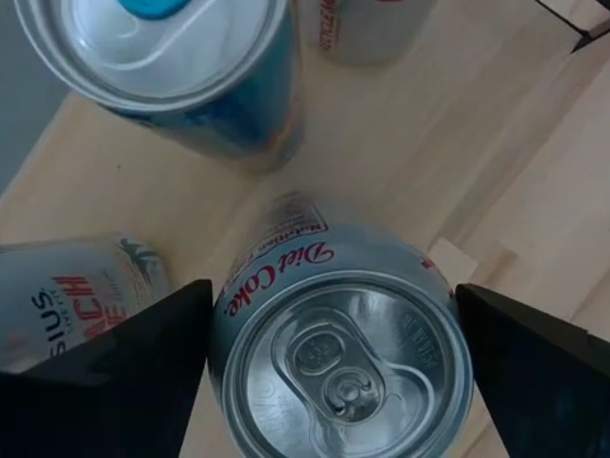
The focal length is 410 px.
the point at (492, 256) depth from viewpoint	35.6 cm
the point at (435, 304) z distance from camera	8.4 cm
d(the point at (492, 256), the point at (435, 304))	30.5 cm
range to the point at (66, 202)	21.1 cm
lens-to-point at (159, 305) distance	8.7 cm
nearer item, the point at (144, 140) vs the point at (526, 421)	the point at (526, 421)
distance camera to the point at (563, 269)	35.5 cm
